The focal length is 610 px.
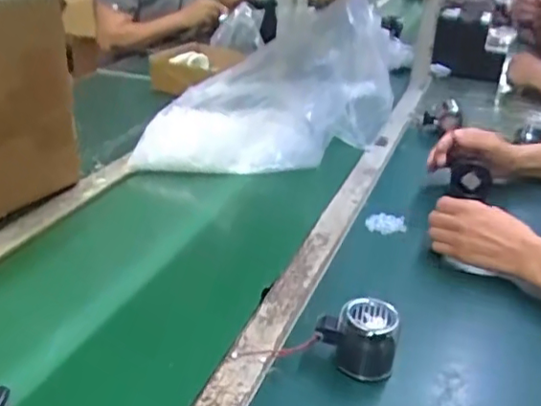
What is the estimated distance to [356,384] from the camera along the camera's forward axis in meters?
0.56

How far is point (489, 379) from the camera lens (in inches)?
22.51

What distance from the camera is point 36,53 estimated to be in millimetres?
735

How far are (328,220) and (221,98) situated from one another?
38.2cm

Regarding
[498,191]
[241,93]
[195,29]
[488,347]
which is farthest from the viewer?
[195,29]

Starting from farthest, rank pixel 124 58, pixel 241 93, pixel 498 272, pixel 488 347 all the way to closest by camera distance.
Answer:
pixel 124 58 > pixel 241 93 > pixel 498 272 > pixel 488 347

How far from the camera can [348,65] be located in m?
0.98

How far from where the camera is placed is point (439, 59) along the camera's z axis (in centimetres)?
141.7

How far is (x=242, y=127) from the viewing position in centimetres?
97.9

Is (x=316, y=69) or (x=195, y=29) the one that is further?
(x=195, y=29)

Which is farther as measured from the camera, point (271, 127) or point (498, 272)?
point (271, 127)

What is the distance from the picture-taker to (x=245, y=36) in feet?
4.62

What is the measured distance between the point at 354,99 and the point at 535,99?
1.997ft

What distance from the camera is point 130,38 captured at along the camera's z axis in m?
1.70

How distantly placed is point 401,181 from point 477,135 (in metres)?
0.21

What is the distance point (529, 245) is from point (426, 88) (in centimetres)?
97.6

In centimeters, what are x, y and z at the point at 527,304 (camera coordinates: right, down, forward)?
(28.5, 11.2, 66.9)

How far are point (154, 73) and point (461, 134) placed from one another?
2.133ft

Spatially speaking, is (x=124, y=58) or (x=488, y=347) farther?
(x=124, y=58)

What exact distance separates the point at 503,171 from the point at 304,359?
538mm

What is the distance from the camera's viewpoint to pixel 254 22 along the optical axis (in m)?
1.36

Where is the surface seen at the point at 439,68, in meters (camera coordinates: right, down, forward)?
(0.414, -0.330, 1.477)

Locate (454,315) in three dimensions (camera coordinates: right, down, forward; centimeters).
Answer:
(20.0, 12.3, 65.7)
